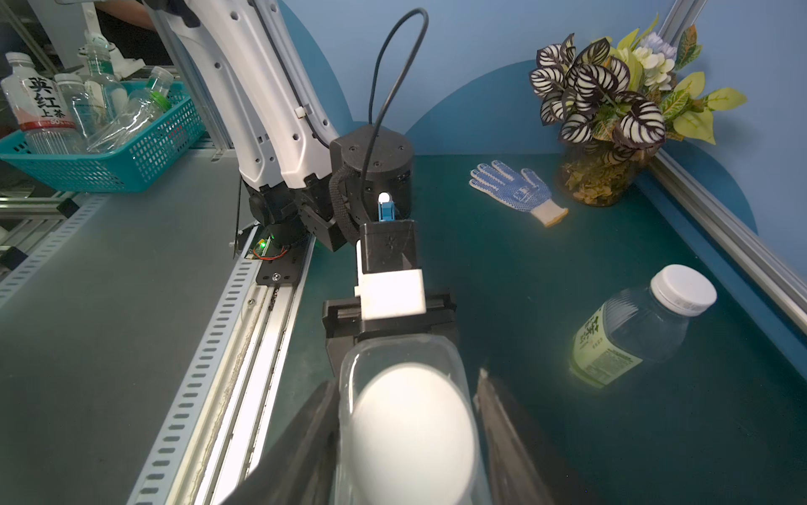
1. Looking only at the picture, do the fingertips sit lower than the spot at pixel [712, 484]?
no
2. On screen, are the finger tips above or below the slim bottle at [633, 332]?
below
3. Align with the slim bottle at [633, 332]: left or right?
right
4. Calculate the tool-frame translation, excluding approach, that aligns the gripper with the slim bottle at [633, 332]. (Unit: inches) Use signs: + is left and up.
(-8.8, -4.7)
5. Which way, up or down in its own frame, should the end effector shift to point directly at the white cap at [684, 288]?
down
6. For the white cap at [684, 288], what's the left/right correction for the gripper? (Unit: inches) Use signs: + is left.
-9.4
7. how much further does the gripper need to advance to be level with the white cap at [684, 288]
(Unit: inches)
5.6
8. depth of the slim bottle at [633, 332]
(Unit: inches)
11.2
